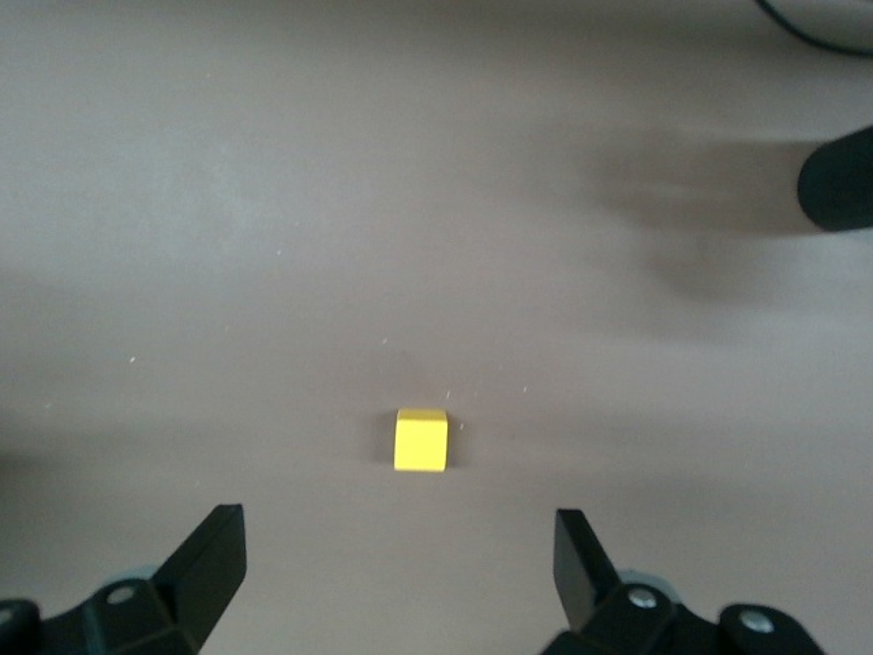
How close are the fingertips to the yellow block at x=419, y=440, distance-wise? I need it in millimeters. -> 349 millimeters
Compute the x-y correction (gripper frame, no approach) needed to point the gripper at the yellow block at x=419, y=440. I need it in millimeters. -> 6 millimeters left / 86 millimeters down
